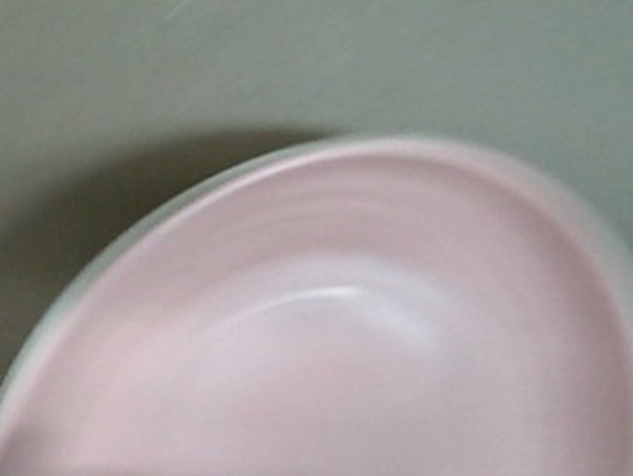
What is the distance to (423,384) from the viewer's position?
23.8 cm

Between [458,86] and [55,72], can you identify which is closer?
[55,72]

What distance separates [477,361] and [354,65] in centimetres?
8.1

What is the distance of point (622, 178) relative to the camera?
0.275 metres

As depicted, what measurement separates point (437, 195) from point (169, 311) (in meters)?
0.067

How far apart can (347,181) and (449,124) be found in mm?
52

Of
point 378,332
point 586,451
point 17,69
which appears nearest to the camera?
point 17,69

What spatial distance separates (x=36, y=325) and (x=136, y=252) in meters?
0.043

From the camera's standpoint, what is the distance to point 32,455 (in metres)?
0.192

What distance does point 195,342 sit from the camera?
0.687 feet

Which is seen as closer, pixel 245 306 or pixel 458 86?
pixel 245 306

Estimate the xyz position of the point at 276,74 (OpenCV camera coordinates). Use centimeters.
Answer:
(-1.0, -3.9, 22.6)

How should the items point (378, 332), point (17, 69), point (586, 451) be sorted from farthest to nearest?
point (586, 451), point (378, 332), point (17, 69)

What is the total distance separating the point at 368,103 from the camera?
238mm

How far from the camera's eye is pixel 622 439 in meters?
0.257

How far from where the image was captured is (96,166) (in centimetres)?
21.1

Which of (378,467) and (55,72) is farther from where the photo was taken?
(378,467)

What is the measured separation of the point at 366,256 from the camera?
0.222m

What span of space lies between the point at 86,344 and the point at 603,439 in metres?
0.144

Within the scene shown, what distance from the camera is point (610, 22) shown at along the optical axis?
0.867 ft

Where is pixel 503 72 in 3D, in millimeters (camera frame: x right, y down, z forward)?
(48, -43, 253)

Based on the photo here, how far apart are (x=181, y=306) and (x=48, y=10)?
7.3cm

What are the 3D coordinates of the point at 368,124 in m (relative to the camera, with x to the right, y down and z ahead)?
(0.012, -0.028, 0.239)
